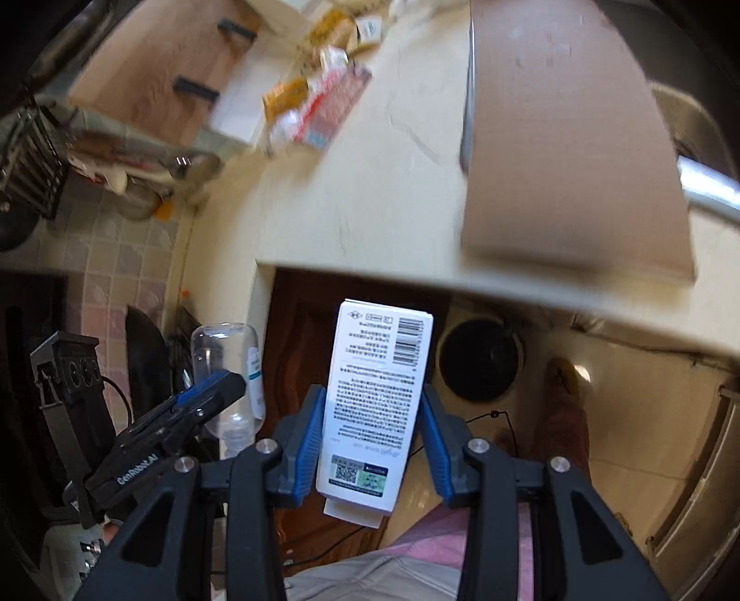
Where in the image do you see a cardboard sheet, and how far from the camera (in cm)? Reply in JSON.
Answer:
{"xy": [569, 138], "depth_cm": 12.5}

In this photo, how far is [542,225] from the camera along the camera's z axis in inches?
5.61

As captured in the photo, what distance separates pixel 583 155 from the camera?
120 mm

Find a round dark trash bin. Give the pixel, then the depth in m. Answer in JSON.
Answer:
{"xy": [481, 358], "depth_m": 0.820}

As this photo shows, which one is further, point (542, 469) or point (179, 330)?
point (179, 330)

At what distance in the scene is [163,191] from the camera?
456mm

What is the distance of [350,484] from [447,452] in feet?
0.153

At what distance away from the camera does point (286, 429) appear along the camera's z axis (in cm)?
8.8

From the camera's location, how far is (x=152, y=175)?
38.0 centimetres

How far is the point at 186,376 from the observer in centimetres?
53.3

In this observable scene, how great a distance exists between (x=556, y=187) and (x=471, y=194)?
60 millimetres

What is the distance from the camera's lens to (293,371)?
1.661 ft

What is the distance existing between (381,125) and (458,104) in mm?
89

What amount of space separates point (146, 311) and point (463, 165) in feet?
3.008

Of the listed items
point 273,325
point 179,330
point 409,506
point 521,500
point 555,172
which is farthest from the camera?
point 409,506

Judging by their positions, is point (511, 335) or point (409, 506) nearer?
point (511, 335)

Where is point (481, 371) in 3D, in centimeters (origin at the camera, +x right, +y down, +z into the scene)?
(34.0, 16.6, 81.6)

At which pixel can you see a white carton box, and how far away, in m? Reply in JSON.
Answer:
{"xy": [377, 407], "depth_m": 0.099}

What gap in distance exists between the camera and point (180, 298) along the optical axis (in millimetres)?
709

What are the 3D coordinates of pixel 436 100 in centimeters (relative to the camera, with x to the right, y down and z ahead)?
(6.2, -20.7, 20.6)
